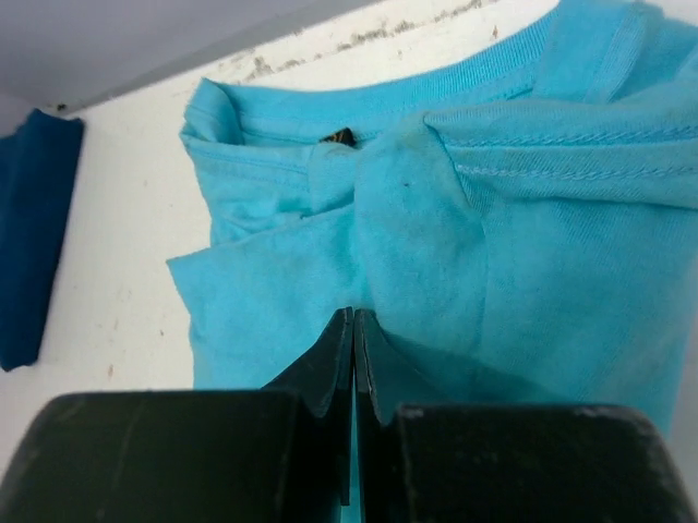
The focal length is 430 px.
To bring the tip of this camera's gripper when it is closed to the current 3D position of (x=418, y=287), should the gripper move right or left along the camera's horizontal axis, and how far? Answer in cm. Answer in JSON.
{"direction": "right", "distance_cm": 1.9}

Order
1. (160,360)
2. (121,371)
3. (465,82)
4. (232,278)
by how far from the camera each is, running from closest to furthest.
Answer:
1. (465,82)
2. (232,278)
3. (160,360)
4. (121,371)

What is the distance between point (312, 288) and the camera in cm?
15.7

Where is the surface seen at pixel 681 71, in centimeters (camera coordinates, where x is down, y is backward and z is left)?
(-4.7, -10.1, -7.7)

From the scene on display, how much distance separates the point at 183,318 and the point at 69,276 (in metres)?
0.185

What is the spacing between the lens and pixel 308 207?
0.169 m

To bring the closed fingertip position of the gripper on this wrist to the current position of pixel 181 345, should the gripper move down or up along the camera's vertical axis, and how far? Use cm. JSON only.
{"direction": "down", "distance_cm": 2.4}

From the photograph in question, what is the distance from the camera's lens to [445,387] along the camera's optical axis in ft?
0.394

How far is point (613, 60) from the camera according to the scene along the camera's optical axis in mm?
106

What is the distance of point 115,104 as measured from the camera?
337 mm

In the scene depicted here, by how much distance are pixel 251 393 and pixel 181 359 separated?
21.8 cm

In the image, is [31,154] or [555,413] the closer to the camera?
[555,413]

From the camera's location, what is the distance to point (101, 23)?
0.977 ft

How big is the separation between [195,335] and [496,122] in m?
0.157

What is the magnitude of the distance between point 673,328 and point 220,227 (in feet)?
0.575

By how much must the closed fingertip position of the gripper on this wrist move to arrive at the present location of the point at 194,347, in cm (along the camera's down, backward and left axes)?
(1.9, -4.9, 7.4)

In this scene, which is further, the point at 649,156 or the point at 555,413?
the point at 649,156

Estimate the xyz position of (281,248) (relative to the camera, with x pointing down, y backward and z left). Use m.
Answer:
(-0.007, -0.163, 0.029)

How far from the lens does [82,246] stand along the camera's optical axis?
1.118 ft

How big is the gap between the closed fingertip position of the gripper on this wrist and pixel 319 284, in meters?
0.019

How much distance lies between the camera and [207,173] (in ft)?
0.654

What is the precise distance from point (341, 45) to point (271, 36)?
0.060 m

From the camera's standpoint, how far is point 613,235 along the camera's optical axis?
99 millimetres

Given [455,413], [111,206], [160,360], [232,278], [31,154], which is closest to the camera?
[455,413]

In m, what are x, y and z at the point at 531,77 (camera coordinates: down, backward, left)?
(-0.057, -0.127, -0.052)

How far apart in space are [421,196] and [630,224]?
0.052 metres

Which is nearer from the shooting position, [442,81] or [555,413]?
[555,413]
